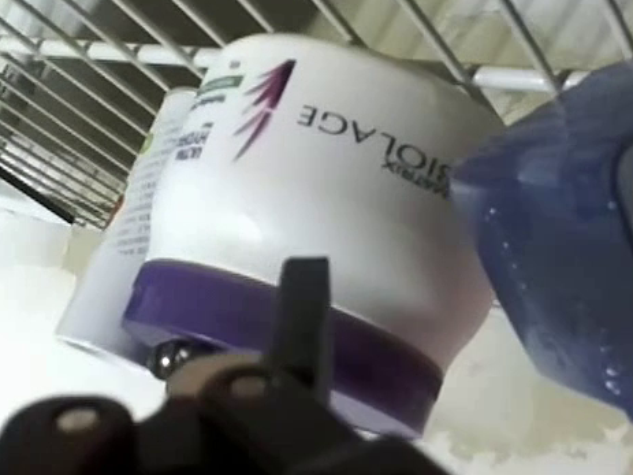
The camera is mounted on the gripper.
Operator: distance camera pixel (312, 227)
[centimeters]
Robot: Approx. 24.3 cm.
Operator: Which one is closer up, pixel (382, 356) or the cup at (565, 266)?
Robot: The cup at (565, 266).
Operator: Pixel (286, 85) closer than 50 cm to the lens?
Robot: Yes.
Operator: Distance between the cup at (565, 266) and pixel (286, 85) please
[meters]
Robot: Approx. 0.102 m.
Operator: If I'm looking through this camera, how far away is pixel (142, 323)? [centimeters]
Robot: Approx. 25.8 cm.
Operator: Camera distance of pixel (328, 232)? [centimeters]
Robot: Approx. 24.3 cm.
